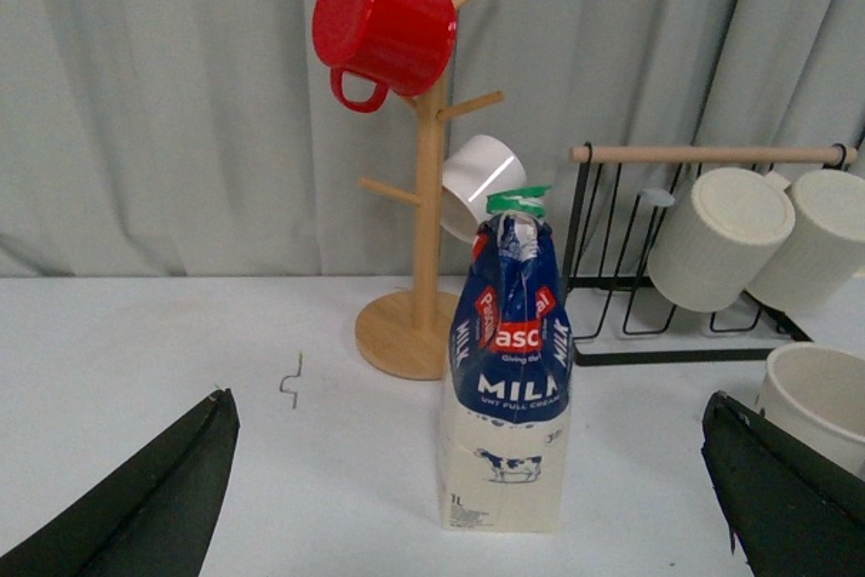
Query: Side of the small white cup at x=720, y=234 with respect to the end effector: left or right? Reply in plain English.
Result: Right, as far as I can tell.
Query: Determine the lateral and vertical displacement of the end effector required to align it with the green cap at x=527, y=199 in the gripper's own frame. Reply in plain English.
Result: Move 2.0 inches right and 1.6 inches down.
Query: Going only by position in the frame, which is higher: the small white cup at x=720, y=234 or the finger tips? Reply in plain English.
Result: The small white cup at x=720, y=234 is higher in the frame.
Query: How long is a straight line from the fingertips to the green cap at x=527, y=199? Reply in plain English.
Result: Roughly 8.0 inches.
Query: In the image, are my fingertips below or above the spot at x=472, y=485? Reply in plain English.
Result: The fingertips appear above the spot at x=472, y=485 in the image.
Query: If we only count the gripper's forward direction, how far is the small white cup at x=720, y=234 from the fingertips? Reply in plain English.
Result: Approx. 11.4 inches.
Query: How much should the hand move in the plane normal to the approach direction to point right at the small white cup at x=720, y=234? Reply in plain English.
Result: Shift 8.5 inches right and 4.3 inches down.
